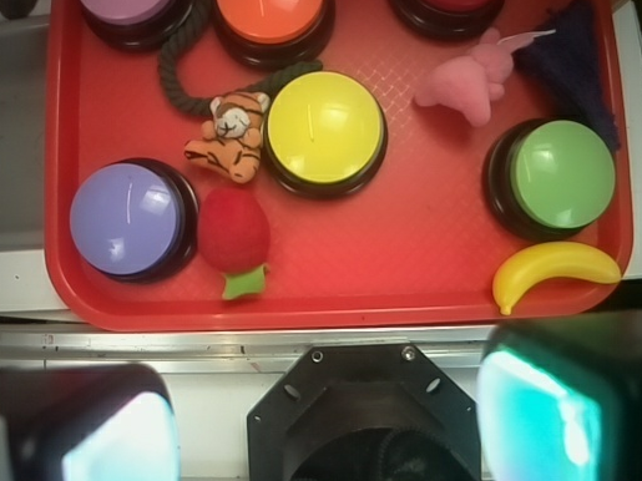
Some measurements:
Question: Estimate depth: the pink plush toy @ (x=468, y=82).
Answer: 25.5 cm.

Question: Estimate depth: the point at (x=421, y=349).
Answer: 28.7 cm.

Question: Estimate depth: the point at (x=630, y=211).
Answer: 28.1 cm.

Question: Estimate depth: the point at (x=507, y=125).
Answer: 29.5 cm.

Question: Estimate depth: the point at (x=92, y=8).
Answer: 27.0 cm.

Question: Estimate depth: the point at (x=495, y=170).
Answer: 27.9 cm.

